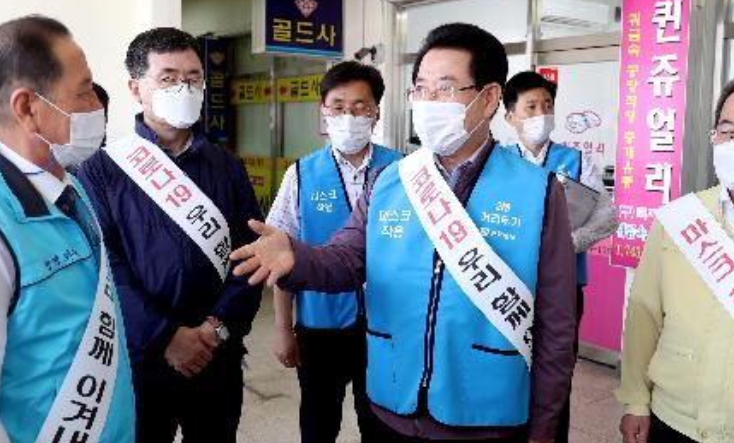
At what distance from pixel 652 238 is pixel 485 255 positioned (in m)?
0.54

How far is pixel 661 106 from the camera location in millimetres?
4102

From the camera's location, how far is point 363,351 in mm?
2315

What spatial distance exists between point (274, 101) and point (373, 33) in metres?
2.03

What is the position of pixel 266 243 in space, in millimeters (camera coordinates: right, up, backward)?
(-213, -47, -1545)

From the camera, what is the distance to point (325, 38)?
6187mm

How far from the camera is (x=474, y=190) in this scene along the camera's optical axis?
1.59 metres

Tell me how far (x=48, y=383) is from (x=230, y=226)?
3.07 feet

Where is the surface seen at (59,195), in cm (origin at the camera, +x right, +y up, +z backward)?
(-53, 4, -126)

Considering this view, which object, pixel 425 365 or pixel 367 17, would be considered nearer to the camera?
pixel 425 365

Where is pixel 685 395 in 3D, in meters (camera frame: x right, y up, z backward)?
(0.70, -0.39, -1.66)

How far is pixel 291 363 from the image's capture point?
2.49 metres

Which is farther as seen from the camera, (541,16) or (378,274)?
(541,16)

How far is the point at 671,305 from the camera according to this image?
1.72m

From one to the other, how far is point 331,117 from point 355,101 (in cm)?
10

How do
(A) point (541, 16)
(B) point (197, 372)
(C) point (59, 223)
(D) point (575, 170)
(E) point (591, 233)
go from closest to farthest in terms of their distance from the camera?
(C) point (59, 223) → (B) point (197, 372) → (E) point (591, 233) → (D) point (575, 170) → (A) point (541, 16)

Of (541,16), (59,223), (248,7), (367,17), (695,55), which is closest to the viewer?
(59,223)

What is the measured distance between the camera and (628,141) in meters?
4.27

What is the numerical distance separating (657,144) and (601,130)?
0.68 m

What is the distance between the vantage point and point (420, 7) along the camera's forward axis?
5956 mm

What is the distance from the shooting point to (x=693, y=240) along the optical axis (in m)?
1.71

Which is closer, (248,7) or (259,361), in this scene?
(259,361)

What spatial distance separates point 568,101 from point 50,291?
432cm
